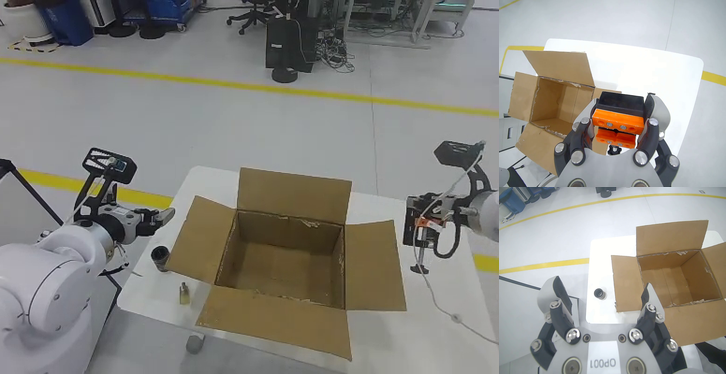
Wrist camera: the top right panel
camera range to the rectangular orange-and-black block seen at column 617, row 122 (cm): 9.3
the spot at pixel column 531, row 33–the rectangular orange-and-black block seen at column 617, row 122 distance (cm): 246.6
distance the spot at pixel column 619, row 48 to the spot at pixel column 620, row 106 (cm): 46.5
the spot at pixel column 619, row 48 depth (from camera) (cm): 47.6
closer: the spot at pixel column 627, row 40 or the spot at pixel column 562, row 17: spot at pixel column 627, row 40
lens-to-spot at pixel column 531, row 33 distance (cm): 153.3
